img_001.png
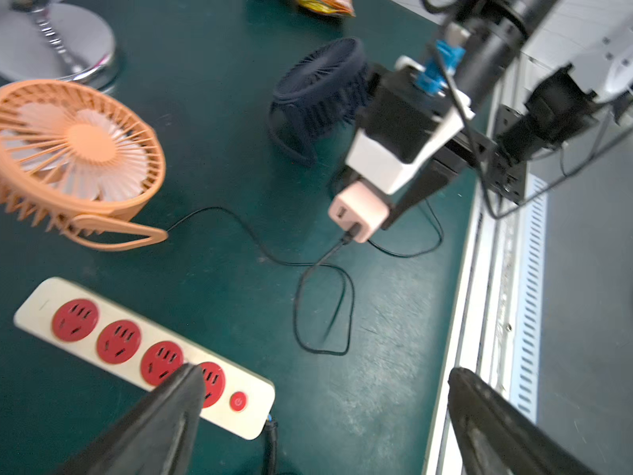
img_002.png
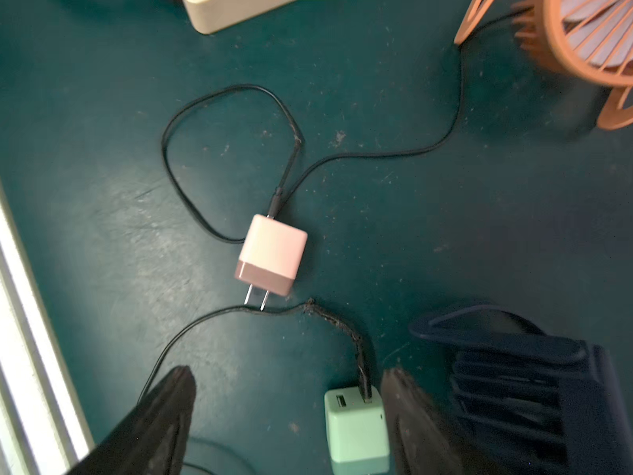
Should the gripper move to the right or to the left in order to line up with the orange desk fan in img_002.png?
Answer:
right
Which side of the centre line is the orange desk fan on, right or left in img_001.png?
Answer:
left
